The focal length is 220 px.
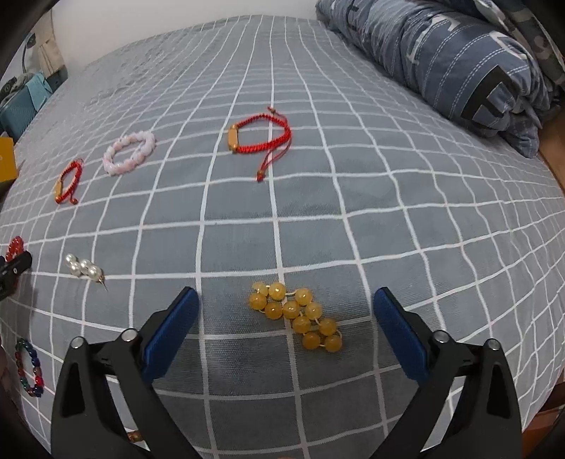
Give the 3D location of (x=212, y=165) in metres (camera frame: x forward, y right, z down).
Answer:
(0.168, -0.063, -0.054)

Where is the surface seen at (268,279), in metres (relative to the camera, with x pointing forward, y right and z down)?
(0.122, -0.012, 0.028)

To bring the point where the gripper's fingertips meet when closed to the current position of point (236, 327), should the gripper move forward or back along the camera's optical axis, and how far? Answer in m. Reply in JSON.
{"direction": "back", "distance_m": 0.021}

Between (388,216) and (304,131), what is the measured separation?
11.5cm

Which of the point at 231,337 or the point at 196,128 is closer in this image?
the point at 231,337

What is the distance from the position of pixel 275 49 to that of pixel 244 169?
53.1cm

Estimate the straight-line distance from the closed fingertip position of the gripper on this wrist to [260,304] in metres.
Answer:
0.02

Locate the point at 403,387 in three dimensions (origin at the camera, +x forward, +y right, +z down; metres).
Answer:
(0.089, 0.067, 0.092)

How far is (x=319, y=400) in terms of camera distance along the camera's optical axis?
0.09 metres

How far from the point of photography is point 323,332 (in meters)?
0.11

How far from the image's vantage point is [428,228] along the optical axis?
141 millimetres

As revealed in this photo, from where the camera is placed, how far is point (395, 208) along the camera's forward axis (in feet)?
0.49

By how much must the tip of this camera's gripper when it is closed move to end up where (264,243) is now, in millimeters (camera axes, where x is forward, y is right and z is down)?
(5, -16, -29)

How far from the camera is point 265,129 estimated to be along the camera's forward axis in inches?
7.79

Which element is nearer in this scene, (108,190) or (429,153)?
(108,190)

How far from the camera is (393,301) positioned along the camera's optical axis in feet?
0.30

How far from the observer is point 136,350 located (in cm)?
5.6

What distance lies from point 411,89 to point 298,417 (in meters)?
0.58

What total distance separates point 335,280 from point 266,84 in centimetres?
30.5

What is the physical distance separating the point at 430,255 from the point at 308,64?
0.45 metres

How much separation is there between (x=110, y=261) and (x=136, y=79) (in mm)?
548

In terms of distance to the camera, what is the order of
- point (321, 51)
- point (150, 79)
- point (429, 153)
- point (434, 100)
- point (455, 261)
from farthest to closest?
1. point (321, 51)
2. point (150, 79)
3. point (434, 100)
4. point (429, 153)
5. point (455, 261)

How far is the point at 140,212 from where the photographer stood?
140mm

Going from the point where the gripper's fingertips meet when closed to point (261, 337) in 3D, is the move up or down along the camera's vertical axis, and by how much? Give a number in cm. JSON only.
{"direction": "down", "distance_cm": 2.1}

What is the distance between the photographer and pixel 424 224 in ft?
0.47

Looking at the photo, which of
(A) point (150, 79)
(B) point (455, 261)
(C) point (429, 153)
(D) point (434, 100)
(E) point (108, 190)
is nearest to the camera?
(B) point (455, 261)
